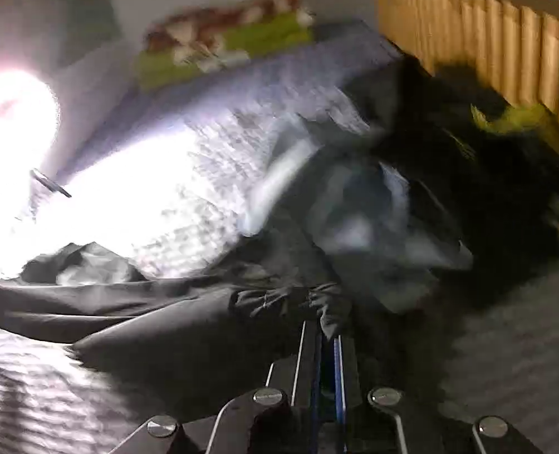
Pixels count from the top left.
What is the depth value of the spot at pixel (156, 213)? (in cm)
It's 65.5 cm away.
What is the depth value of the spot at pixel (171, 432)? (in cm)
It's 6.5 cm away.
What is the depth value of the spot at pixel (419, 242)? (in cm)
It's 33.1 cm away.
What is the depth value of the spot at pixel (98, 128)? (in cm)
It's 139.7 cm away.
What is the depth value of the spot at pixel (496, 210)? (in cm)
It's 35.6 cm away.
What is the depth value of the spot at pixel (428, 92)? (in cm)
It's 56.2 cm away.
